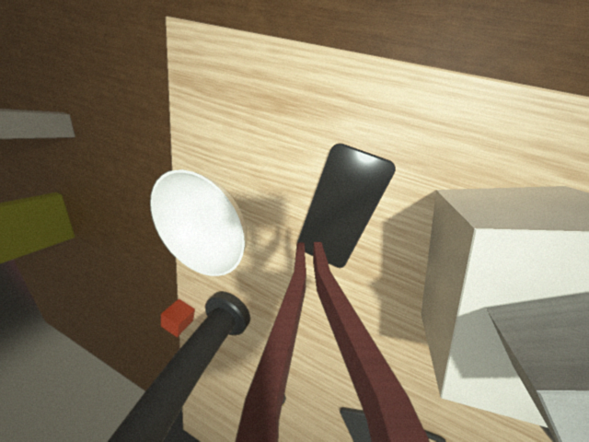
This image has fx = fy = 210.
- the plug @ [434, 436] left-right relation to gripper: right
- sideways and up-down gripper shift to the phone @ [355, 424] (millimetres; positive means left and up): [-104, -434]
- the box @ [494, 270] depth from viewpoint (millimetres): 130
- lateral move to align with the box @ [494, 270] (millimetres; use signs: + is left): -115
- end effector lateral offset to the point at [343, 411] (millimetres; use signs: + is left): -82
